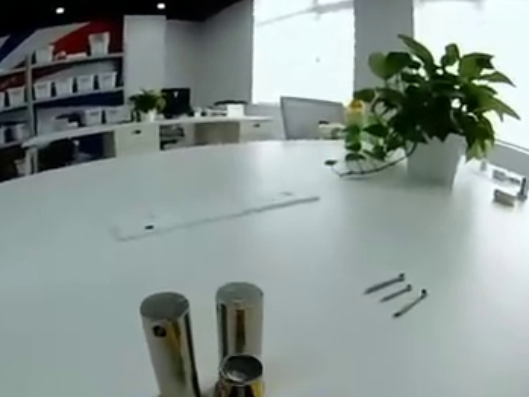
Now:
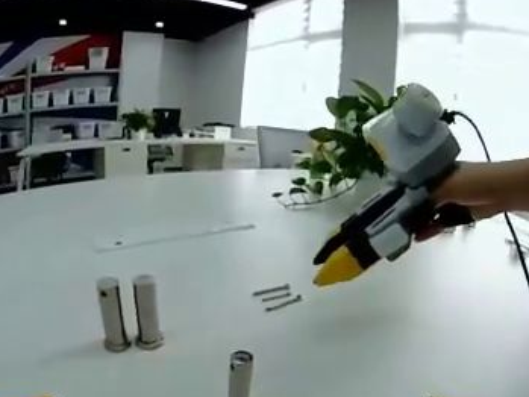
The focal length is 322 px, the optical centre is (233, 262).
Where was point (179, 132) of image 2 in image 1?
[190, 112]
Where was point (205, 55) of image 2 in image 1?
[210, 34]
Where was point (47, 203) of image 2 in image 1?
[57, 187]
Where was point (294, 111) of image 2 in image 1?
[309, 84]
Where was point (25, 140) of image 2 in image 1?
[29, 132]
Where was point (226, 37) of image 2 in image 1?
[231, 14]
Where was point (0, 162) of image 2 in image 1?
[6, 157]
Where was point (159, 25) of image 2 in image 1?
[161, 6]
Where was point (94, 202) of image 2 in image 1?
[110, 180]
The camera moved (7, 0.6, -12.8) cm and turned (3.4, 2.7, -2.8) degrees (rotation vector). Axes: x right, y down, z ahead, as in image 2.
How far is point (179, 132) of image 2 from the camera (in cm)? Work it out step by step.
Same point in image 1: (190, 112)
Lens distortion: too large to triangulate
Depth by eye ≈ 373.6 cm
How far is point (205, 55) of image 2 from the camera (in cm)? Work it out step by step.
Same point in image 1: (210, 34)
Lens distortion: too large to triangulate
Depth by eye ≈ 505.4 cm
